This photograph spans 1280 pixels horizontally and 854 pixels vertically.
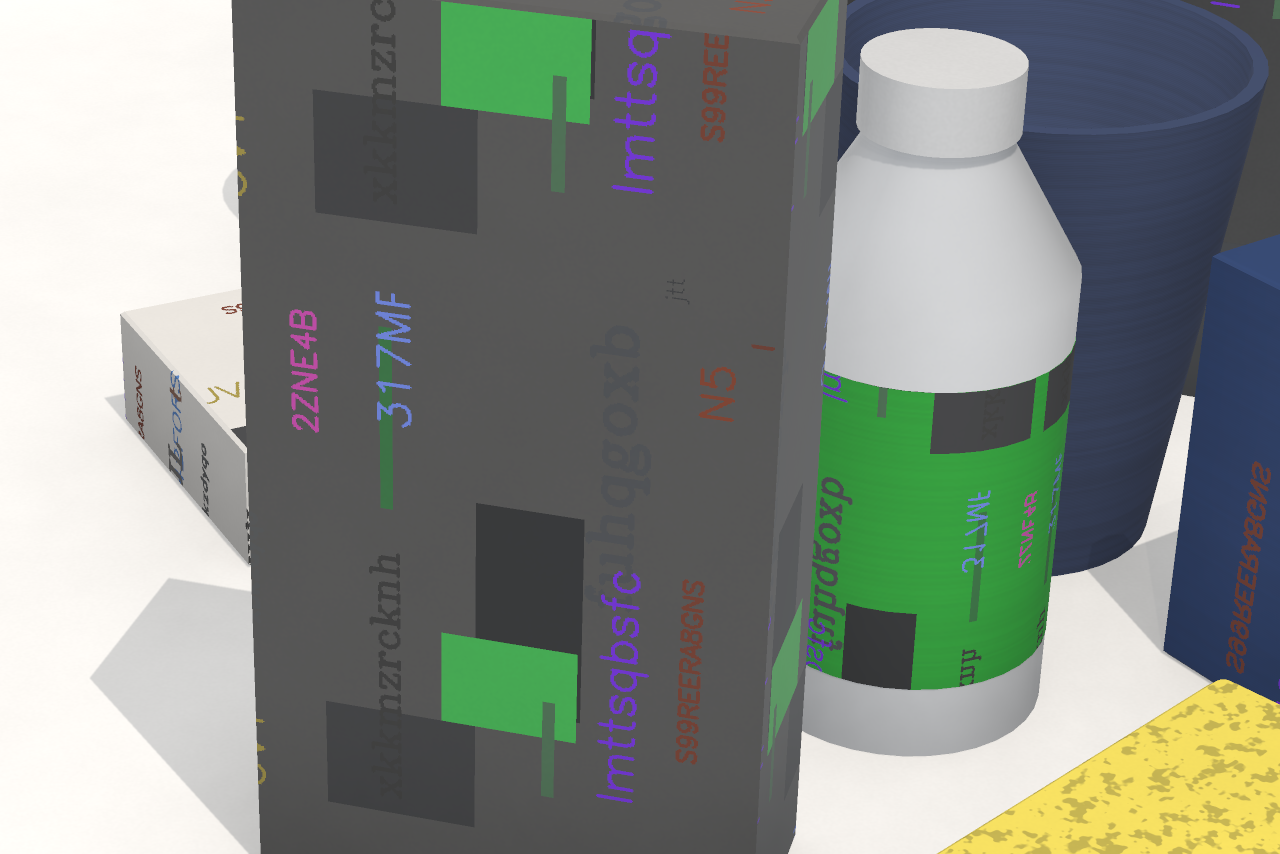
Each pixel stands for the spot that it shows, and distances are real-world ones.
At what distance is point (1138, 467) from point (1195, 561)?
0.041m

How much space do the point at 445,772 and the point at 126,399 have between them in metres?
0.194

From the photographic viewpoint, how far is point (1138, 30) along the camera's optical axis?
2.191 ft

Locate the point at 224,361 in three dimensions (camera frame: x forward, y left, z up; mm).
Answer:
(673, 89, 14)

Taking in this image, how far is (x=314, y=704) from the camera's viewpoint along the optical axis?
54.0 cm

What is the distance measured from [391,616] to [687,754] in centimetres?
5.5

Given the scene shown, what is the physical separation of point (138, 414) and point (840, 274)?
0.202 m

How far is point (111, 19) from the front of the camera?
0.931 meters

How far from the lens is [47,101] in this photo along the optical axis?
873mm

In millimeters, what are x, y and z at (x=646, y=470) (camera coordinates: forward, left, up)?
(502, -1, -7)

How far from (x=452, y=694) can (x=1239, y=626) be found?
0.552ft

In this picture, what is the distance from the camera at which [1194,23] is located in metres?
0.657

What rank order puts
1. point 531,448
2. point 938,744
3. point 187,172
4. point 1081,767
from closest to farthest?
point 531,448
point 1081,767
point 938,744
point 187,172

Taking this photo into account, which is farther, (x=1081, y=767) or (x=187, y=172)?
(x=187, y=172)

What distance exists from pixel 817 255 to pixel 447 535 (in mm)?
77

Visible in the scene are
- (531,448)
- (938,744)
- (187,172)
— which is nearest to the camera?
(531,448)

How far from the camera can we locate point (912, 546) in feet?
1.885

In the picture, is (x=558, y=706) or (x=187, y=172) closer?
(x=558, y=706)

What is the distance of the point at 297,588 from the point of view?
20.85 inches

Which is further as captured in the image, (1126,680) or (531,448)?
(1126,680)

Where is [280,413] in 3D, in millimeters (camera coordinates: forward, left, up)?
(515, 59, 2)

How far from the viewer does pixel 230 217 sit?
80.7 cm

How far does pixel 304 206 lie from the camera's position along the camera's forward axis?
1.627 feet
